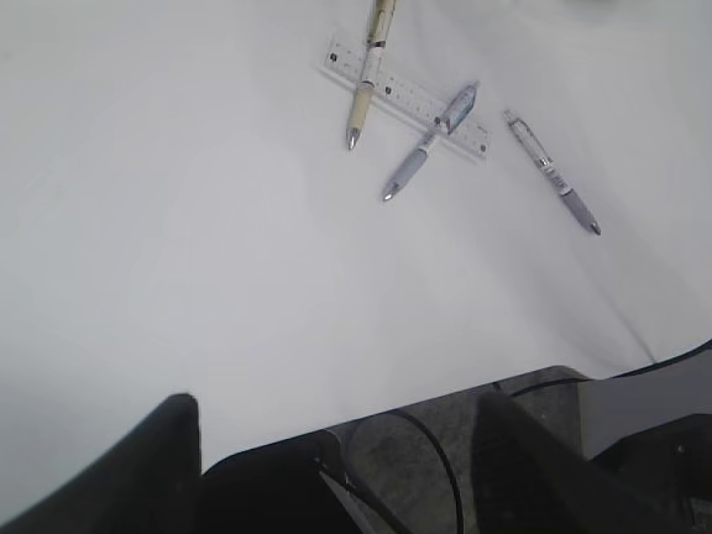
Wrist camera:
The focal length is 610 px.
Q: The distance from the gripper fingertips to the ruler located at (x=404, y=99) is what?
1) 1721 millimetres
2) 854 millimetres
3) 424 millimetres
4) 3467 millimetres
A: 3) 424 millimetres
